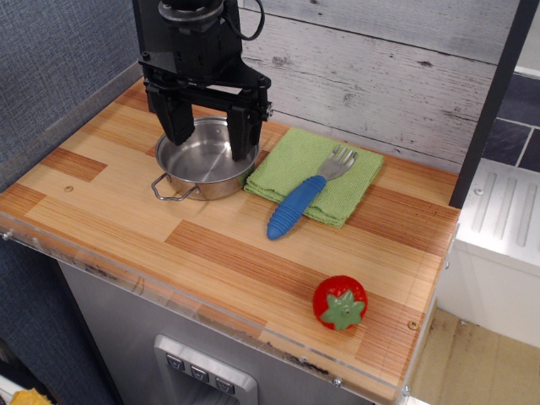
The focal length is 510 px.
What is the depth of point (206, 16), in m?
0.305
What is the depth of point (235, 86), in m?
0.336
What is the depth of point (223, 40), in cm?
33.7
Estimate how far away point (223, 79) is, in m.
0.338
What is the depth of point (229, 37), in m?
0.344
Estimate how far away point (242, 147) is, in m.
0.364
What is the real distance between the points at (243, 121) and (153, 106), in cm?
7.4
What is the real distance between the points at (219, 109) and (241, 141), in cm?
2.7
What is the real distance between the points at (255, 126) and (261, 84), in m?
0.050
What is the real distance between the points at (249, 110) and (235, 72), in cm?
2.7
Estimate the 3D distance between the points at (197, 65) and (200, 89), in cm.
3.1
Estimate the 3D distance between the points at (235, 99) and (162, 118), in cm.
6.2
